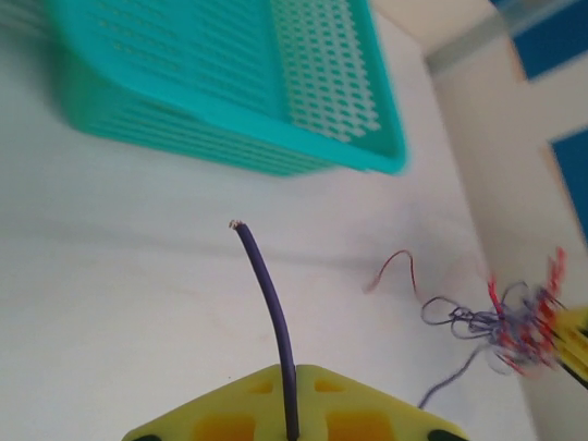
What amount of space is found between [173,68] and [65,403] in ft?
0.803

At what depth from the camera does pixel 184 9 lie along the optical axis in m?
0.364

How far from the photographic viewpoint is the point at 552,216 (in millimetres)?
676

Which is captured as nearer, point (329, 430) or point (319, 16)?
point (329, 430)

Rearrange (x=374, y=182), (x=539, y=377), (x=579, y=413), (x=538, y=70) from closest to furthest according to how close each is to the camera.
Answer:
(x=374, y=182) → (x=579, y=413) → (x=539, y=377) → (x=538, y=70)

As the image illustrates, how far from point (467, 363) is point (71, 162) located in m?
0.485

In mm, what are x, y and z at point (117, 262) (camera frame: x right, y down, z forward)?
(-106, 25, 254)

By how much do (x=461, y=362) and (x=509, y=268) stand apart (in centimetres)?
26.9

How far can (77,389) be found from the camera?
21.7 cm

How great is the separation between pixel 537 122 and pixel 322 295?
55.0 centimetres

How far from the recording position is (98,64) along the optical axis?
6.57 inches

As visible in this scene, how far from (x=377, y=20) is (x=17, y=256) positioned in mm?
631

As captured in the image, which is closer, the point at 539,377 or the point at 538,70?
the point at 539,377

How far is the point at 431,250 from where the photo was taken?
0.551 meters

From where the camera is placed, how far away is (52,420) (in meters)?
0.205

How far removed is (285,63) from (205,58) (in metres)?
0.086

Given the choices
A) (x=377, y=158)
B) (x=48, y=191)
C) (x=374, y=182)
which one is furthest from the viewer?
(x=374, y=182)

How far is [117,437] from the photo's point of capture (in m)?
0.222

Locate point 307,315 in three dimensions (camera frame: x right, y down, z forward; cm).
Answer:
(1.1, 7.8, 35.3)

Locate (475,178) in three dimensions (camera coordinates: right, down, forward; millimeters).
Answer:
(323, -76, 767)

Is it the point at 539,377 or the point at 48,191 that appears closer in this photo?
the point at 48,191

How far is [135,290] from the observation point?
25.6cm

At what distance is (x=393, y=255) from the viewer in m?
0.480
